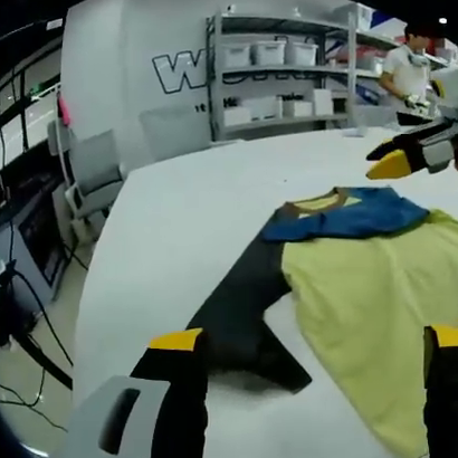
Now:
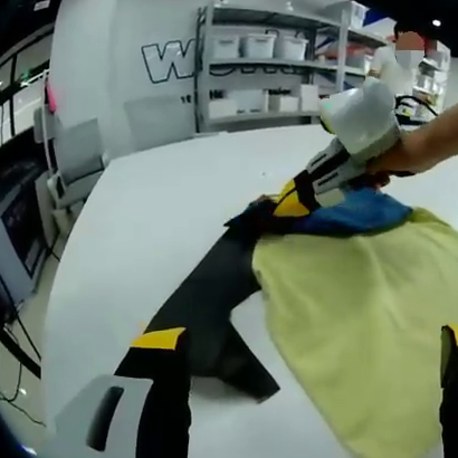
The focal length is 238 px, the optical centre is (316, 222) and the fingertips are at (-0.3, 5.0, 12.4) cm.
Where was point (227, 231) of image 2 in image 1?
[255, 237]
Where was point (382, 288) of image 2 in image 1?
[403, 286]
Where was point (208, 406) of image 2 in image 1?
[245, 398]
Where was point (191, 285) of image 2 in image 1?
[226, 288]
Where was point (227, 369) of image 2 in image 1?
[263, 363]
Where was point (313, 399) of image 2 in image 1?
[342, 388]
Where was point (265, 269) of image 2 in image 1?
[294, 272]
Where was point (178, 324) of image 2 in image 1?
[198, 325]
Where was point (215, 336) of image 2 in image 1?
[250, 334]
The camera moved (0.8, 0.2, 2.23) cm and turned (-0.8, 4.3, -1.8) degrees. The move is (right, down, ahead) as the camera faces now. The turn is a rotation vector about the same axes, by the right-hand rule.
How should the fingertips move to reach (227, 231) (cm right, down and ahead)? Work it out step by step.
Same point in image 1: (255, 237)
Lens distortion: small
Corrected for the turn = (255, 237) rotated by (0.8, -4.3, 1.8) degrees = (235, 232)
Disparity in x = 235 - 227 = 8 px, too small to triangulate
Depth ≈ 33.0 cm
Right of the camera ≈ -13.0 cm
Down from the camera ≈ 1.4 cm
Offset = (right, down, depth) - fingertips = (-13.0, 1.4, 33.0) - (-0.3, 5.0, 12.4) = (-12.7, -3.6, 20.6) cm
Is that point where the fingertips would close? no
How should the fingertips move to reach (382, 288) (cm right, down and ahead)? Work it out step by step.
Same point in image 1: (403, 286)
Lens distortion: small
Corrected for the turn = (403, 286) rotated by (0.8, -4.3, 1.8) degrees = (381, 283)
Disparity in y = 283 - 288 = -5 px, too small to triangulate
Depth ≈ 26.2 cm
Right of the camera ≈ 7.8 cm
Down from the camera ≈ 7.8 cm
Offset = (right, down, depth) - fingertips = (7.8, 7.8, 26.2) - (-0.3, 5.0, 12.4) = (8.1, 2.8, 13.8) cm
Is that point where the fingertips would close? no
